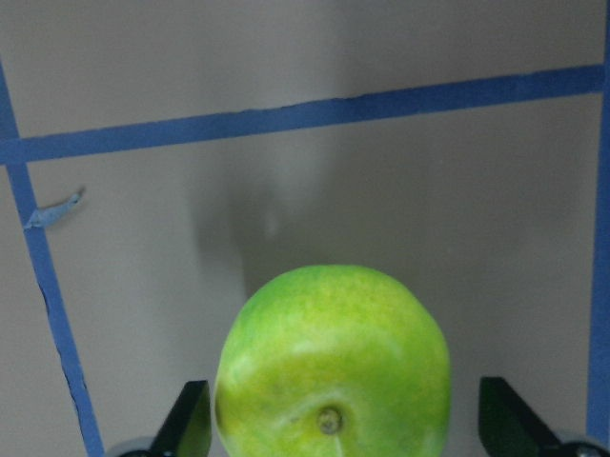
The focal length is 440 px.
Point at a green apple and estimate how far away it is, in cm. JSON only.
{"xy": [334, 368], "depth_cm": 12.6}
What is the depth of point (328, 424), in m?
0.132
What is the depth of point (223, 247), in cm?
18.8
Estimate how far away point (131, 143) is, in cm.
17.9
